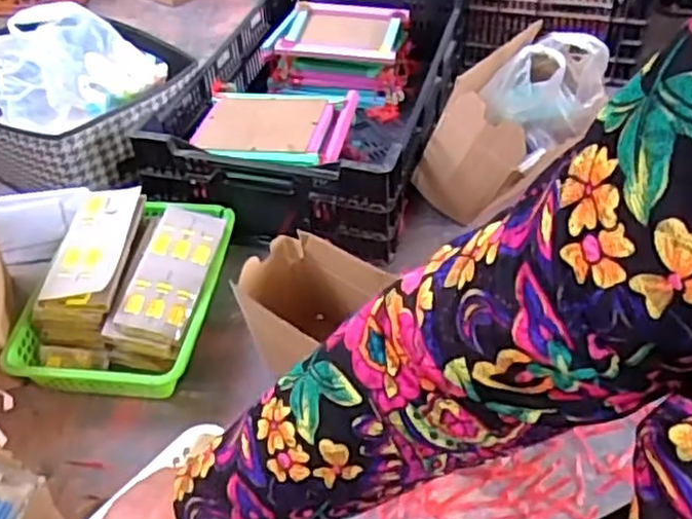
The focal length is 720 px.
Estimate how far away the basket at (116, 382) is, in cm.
97.6
